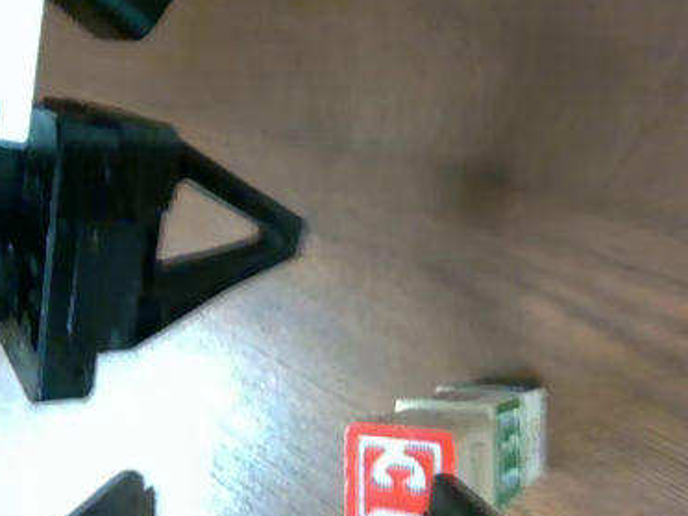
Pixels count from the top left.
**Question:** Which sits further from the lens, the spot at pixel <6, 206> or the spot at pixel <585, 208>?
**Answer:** spot at pixel <585, 208>

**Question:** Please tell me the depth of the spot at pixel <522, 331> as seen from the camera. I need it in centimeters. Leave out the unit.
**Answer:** 22.2

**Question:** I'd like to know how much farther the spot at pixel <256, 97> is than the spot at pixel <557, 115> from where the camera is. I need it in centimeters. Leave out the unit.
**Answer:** 7.3

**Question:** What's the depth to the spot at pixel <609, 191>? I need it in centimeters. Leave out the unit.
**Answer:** 21.4

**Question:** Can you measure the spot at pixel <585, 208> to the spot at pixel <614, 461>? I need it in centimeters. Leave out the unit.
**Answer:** 8.5

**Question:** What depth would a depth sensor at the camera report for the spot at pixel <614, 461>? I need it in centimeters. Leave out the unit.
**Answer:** 20.2

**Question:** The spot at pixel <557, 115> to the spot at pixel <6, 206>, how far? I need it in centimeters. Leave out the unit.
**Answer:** 18.4

